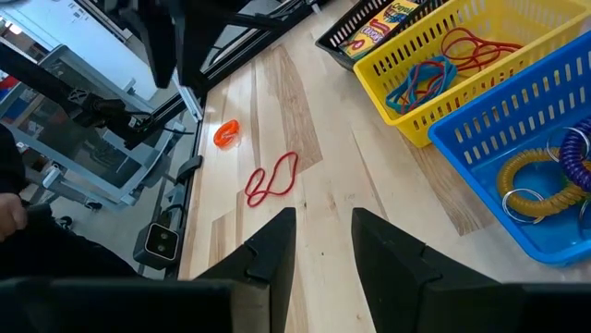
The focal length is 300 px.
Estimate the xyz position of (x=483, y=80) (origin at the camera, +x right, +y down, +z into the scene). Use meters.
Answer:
(0.139, -0.066, 0.223)

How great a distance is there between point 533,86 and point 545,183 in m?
0.067

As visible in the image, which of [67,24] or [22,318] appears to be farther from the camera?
[67,24]

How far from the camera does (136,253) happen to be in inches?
14.44

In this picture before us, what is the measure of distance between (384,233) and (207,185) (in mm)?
422

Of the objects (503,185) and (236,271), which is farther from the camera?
(503,185)

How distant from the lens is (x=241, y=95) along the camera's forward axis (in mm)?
590

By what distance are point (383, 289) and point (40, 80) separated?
2.896ft

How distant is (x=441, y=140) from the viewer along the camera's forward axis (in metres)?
0.222

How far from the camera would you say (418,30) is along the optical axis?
0.301 m

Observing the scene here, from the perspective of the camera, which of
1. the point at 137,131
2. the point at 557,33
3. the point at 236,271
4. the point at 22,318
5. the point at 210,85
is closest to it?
the point at 22,318

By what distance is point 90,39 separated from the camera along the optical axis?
3658 mm

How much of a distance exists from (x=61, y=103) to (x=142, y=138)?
0.187 meters

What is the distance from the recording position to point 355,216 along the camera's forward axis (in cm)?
9.9

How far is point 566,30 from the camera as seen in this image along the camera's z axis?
0.203 meters

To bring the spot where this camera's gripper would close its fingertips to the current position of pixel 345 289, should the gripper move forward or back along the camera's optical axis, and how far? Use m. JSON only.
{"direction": "forward", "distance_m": 0.139}

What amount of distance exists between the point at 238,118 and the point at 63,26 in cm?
429.4

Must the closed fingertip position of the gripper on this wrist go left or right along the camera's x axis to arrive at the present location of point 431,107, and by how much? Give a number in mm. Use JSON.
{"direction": "right", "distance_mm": 95}

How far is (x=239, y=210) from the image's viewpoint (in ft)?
1.275

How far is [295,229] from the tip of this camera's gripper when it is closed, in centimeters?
2.2

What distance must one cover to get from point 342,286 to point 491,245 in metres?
0.116

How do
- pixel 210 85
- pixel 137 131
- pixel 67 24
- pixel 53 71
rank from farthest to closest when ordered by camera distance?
pixel 67 24 → pixel 53 71 → pixel 137 131 → pixel 210 85

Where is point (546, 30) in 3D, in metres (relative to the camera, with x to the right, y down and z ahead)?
(0.203, -0.112, 0.243)

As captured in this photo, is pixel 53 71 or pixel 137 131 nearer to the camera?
pixel 137 131

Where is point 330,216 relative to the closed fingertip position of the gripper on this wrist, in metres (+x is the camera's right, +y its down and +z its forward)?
(0.022, 0.030, 0.191)

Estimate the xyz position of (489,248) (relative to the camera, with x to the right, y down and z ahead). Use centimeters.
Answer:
(13.3, 5.5, 20.6)

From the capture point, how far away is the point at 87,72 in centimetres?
147.6
